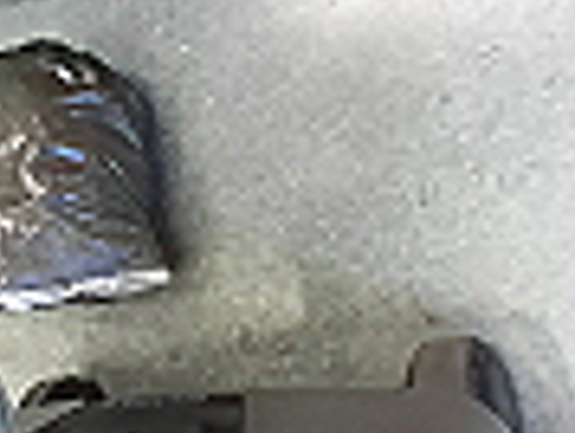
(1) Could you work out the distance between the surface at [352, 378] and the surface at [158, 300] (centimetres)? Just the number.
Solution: 29.1
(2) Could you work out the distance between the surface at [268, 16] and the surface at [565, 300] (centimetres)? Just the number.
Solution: 44.5
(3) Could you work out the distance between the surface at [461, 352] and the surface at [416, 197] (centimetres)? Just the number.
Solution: 17.2
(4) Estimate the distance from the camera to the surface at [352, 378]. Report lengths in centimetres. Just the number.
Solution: 69.3
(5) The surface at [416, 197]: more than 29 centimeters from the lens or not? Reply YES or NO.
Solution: YES
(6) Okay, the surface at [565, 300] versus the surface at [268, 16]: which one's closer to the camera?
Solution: surface at [565, 300]
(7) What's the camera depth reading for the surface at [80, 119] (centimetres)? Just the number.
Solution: 65.4
